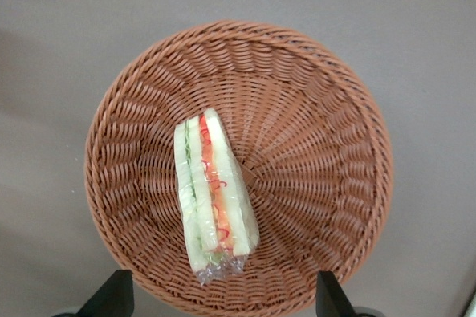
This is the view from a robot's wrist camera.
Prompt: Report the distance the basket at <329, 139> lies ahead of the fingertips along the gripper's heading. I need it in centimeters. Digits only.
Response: 17.5

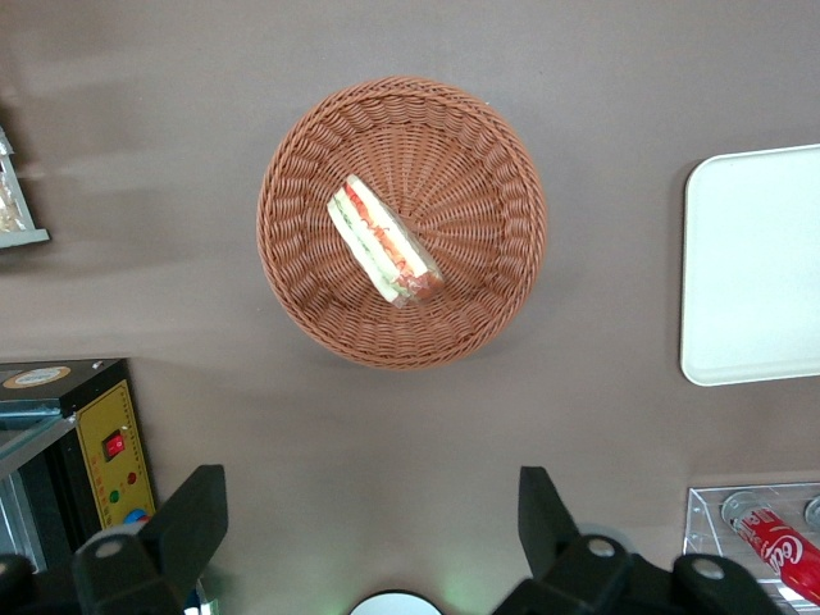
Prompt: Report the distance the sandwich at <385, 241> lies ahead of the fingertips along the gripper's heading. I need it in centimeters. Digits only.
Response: 31.3

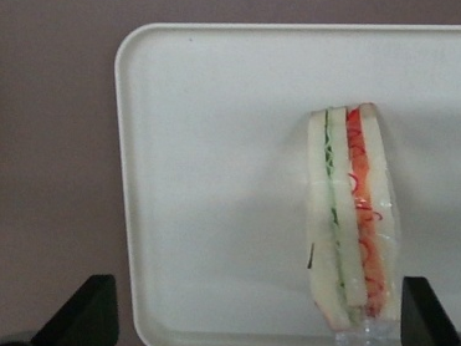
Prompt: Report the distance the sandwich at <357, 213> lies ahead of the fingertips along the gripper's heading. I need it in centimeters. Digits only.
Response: 13.4

